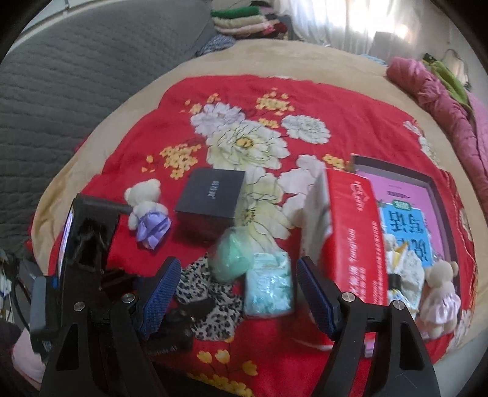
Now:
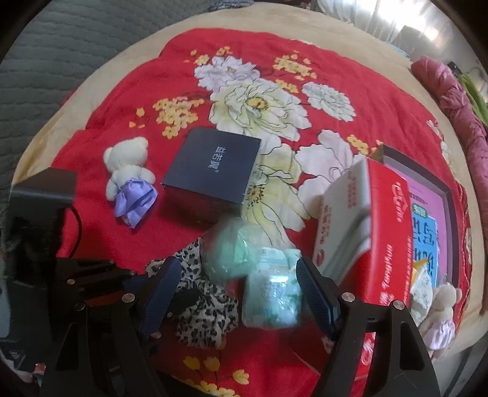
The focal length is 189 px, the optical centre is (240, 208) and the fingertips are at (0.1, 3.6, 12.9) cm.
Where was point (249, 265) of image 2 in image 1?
[245, 264]
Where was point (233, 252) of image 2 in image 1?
[229, 251]
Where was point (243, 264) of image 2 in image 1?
[240, 261]
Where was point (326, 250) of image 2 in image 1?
[306, 248]
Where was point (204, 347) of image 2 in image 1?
[218, 339]
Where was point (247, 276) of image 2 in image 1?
[245, 274]
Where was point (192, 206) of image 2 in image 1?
[198, 227]
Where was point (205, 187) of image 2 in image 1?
[206, 209]
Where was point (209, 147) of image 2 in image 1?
[207, 181]
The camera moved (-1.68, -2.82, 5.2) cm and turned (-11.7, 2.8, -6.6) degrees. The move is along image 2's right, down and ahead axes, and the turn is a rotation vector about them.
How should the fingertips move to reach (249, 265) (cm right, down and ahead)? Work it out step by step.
In image 1: (245, 264)
Lens distortion: small
With the camera's turn undone = (245, 264) rotated by (11.7, -2.8, 6.6) degrees = (232, 224)
Shift in y = 224 − 265 = -41 px
Pixels from centre = 224 − 208 = 16 px
Depth = (focal length × move down − pixels from centre × move ahead) ÷ shift = (189 × (-2.82) − 16 × 5.2) ÷ (-41) = (-532.98 − 83.2) ÷ (-41) = -616.18 ÷ (-41) = 15.0 cm
Right of the camera = (x − centre x) × depth ÷ focal length = (249 − 240) × 15.0 ÷ 189 = 0.7 cm
Down from the camera = (y − centre y) × depth ÷ focal length = (265 − 208) × 15.0 ÷ 189 = 4.5 cm
Offset = (right, down, depth) − fingertips = (0.7, 4.5, 15.0) − (0.1, 3.6, 12.9) = (0.6, 0.9, 2.1) cm
Between the fingers? no
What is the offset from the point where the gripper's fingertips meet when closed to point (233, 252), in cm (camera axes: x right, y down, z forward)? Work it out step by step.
In image 1: (229, 251)
Lens distortion: small
With the camera's turn undone = (229, 251) rotated by (11.7, -2.8, 6.6) degrees = (217, 210)
Shift in y = 210 − 252 = -42 px
Pixels from centre = 210 − 208 = 2 px
Depth = (focal length × move down − pixels from centre × move ahead) ÷ shift = (189 × (-2.82) − 2 × 5.2) ÷ (-42) = (-532.98 − 10.4) ÷ (-42) = -543.38 ÷ (-42) = 12.9 cm
Right of the camera = (x − centre x) × depth ÷ focal length = (233 − 240) × 12.9 ÷ 189 = -0.5 cm
Down from the camera = (y − centre y) × depth ÷ focal length = (252 − 208) × 12.9 ÷ 189 = 3.0 cm
Offset = (right, down, depth) − fingertips = (-0.5, 3.0, 12.9) − (0.1, 3.6, 12.9) = (-0.6, -0.6, 0.0) cm
Between the fingers? yes
